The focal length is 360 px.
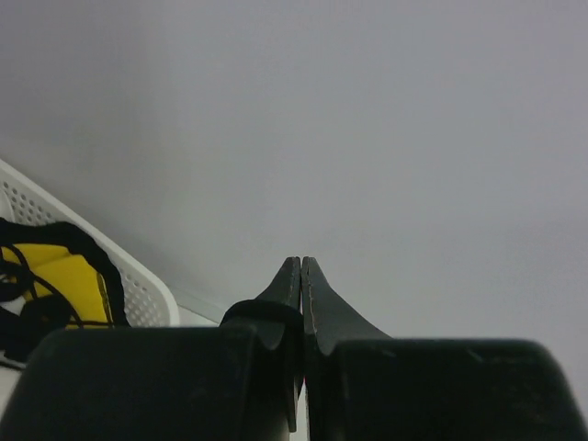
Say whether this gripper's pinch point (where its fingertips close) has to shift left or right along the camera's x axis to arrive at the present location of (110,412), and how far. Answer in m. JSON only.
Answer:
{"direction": "left", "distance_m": 0.017}

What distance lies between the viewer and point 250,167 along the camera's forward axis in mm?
367

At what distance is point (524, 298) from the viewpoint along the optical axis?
422 millimetres

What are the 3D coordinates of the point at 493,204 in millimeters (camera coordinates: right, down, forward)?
(191, -16, 348)

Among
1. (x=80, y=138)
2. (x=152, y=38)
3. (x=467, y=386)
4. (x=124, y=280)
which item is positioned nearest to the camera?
(x=467, y=386)

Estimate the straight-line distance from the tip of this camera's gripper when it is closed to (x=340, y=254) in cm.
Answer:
28.0

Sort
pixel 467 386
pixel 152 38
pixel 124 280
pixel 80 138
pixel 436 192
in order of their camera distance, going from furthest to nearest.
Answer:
pixel 124 280, pixel 80 138, pixel 436 192, pixel 152 38, pixel 467 386

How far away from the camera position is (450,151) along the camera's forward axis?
32.1 centimetres

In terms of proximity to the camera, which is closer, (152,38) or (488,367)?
(488,367)

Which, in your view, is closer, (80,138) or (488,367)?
(488,367)

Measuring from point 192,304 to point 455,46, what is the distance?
1.465 ft

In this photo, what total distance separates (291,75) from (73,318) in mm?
322

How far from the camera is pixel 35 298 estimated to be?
0.35 metres

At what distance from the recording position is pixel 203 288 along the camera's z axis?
517 mm

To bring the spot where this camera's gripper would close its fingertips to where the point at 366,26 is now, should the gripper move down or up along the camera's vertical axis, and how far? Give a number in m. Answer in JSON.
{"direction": "up", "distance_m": 0.167}

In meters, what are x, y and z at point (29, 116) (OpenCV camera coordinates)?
(-0.281, -0.110, 0.371)

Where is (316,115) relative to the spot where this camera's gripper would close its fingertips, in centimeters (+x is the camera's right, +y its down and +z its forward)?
(1.5, -11.3, 17.0)

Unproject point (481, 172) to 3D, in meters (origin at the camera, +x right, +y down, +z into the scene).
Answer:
(0.169, -0.045, 0.329)

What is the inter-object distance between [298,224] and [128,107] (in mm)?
210

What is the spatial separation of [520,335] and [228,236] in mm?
400

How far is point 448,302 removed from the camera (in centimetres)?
44.8

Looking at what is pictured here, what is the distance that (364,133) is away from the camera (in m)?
0.32

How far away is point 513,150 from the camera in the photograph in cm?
31.2

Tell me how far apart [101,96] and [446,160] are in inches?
13.05

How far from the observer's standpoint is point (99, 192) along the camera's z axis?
427 mm

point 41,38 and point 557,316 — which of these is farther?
point 557,316

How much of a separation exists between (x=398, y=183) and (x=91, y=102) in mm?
311
